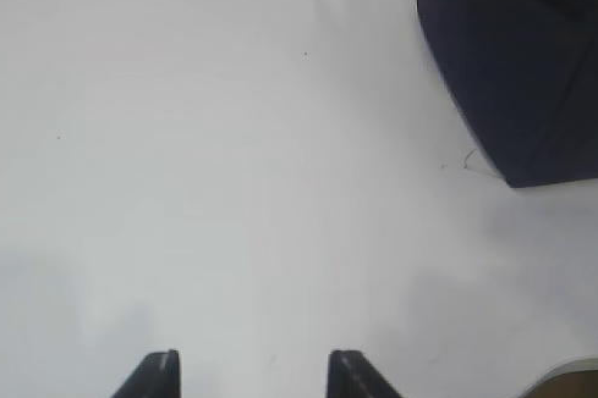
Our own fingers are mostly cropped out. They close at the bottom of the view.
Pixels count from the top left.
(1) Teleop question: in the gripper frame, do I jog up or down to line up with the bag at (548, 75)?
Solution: It's up.
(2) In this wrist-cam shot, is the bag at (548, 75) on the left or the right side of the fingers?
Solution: The answer is right.
